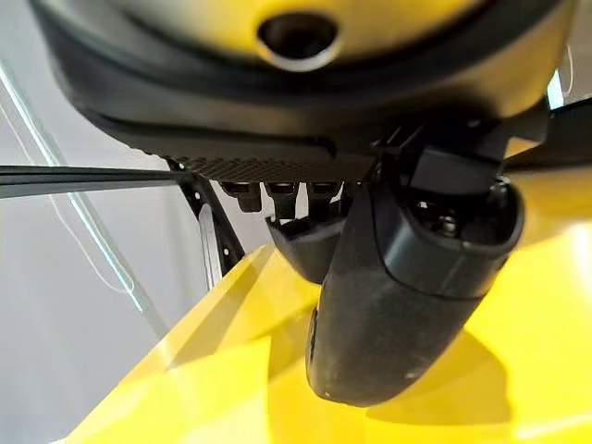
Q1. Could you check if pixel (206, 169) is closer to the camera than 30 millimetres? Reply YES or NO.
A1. NO.

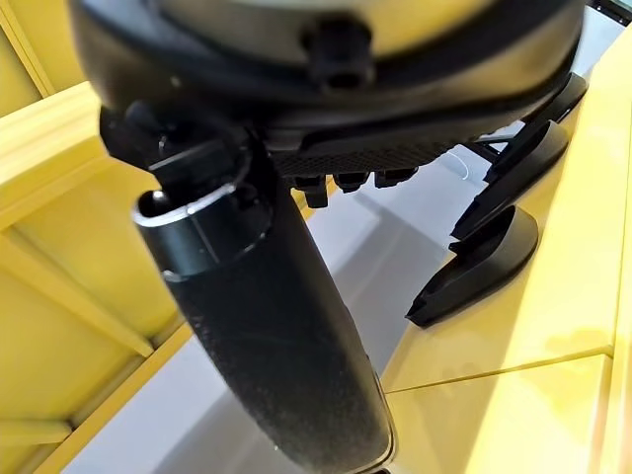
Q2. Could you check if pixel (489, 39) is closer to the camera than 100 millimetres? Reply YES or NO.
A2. YES.

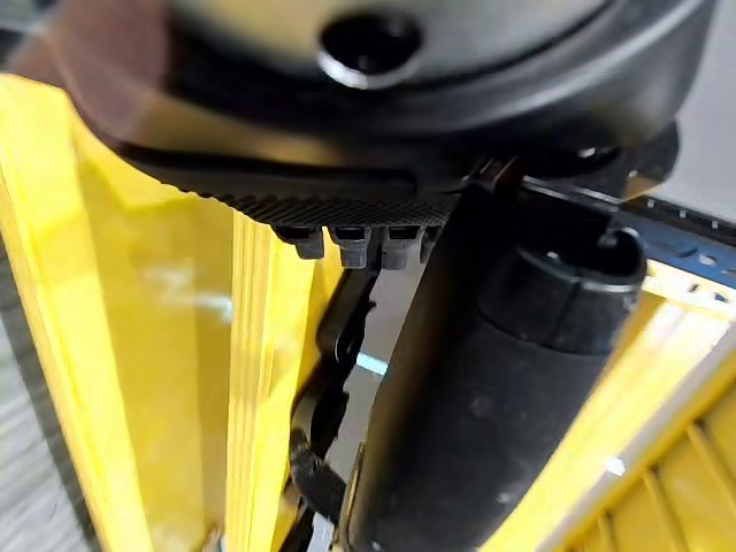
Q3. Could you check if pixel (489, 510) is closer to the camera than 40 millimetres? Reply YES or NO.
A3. NO.

